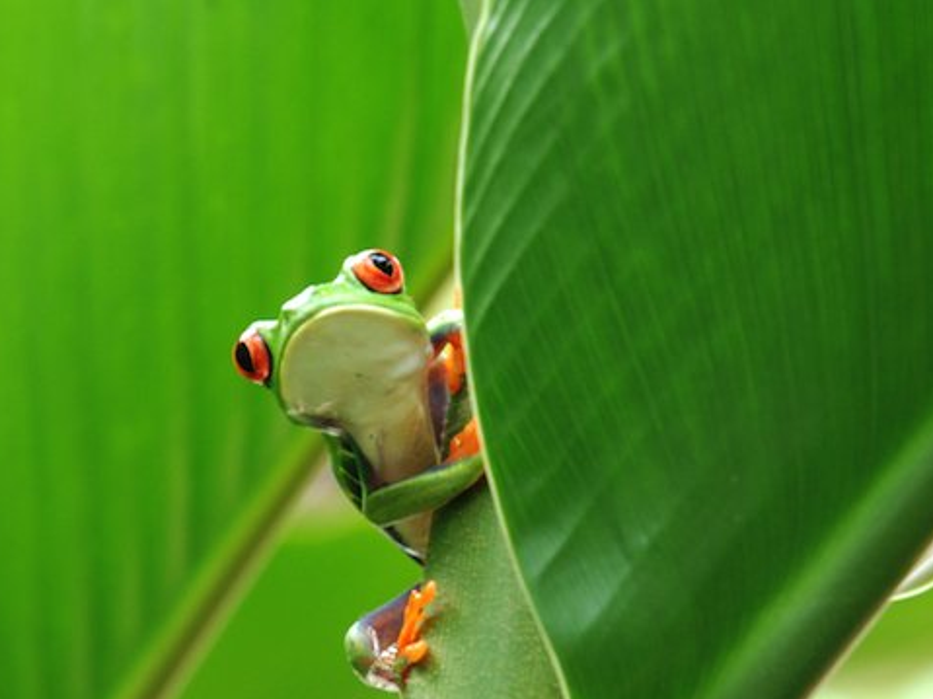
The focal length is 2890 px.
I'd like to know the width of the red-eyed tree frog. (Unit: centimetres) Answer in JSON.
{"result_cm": 1.8}
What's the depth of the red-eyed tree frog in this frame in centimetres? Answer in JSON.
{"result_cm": 30.5}
